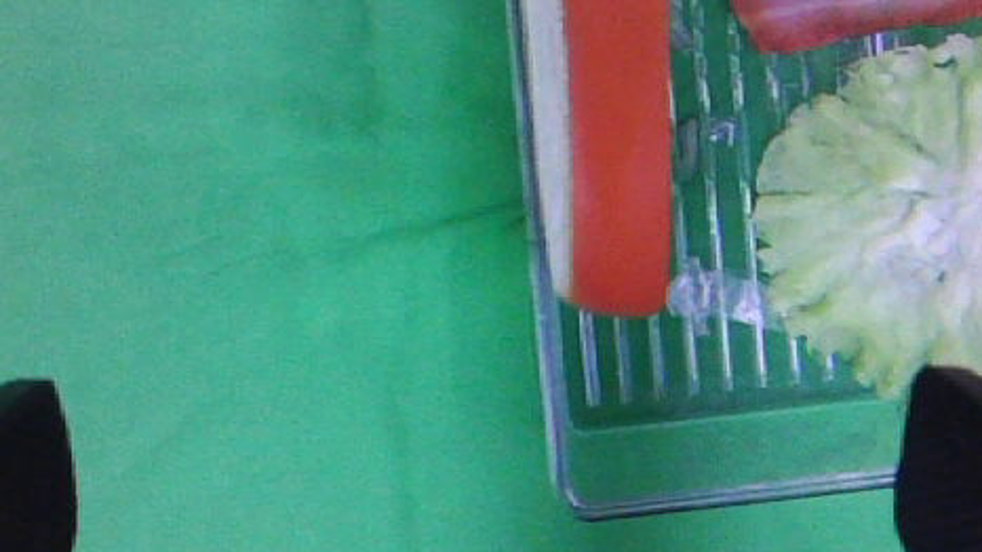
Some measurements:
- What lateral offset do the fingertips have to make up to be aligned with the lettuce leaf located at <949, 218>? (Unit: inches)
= right by 5.4
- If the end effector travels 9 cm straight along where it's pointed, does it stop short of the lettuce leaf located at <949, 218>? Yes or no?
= yes
